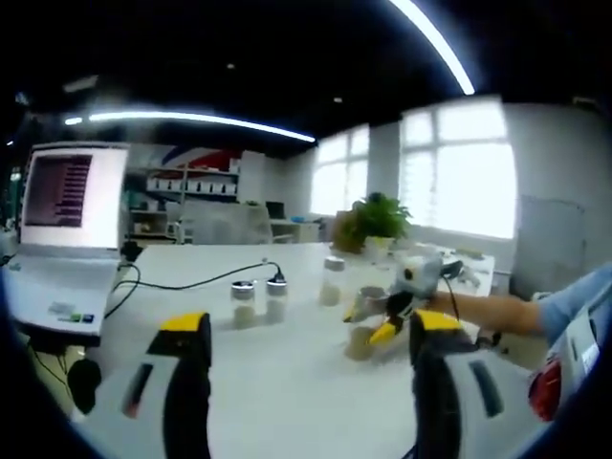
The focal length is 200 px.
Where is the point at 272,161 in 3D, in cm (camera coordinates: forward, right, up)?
(530.1, -108.9, 184.3)

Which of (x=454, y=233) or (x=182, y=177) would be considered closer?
(x=454, y=233)

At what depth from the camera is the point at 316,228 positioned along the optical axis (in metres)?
3.46

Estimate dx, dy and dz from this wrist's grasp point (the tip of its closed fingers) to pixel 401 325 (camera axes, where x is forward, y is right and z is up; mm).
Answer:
(146, 148, -108)

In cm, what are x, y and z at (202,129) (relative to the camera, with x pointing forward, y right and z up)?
(411.0, -277.6, 248.8)

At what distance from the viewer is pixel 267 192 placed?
5273 mm

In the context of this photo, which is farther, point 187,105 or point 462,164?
point 187,105

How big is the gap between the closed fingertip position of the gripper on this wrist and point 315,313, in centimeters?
36.6

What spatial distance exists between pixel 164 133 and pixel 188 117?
1.87m

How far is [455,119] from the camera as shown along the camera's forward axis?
182.7 centimetres

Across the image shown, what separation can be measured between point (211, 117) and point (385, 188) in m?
3.26

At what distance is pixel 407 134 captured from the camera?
250.6cm

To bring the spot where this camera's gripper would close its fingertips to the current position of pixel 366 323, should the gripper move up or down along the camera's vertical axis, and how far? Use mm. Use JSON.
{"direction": "down", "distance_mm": 108}

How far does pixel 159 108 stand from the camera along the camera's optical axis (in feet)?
8.08

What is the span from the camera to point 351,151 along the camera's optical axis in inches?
140.30

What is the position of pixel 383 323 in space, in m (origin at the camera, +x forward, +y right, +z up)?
(0.293, 0.123, -0.163)

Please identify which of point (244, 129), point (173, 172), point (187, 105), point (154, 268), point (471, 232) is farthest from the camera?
point (244, 129)

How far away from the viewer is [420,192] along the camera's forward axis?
239.7cm

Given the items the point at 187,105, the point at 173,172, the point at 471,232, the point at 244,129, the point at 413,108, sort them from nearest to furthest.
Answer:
the point at 471,232
the point at 413,108
the point at 187,105
the point at 173,172
the point at 244,129

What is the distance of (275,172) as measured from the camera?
17.706ft

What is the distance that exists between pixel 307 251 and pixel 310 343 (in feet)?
2.78

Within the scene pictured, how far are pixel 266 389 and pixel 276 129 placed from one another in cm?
414.1

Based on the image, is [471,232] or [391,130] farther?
[391,130]

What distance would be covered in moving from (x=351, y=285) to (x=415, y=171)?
2427 millimetres

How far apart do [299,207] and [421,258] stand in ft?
15.37

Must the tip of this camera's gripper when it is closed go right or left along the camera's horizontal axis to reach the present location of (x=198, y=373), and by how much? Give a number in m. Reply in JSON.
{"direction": "left", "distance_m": 0.043}

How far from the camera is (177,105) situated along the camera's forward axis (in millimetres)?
2561
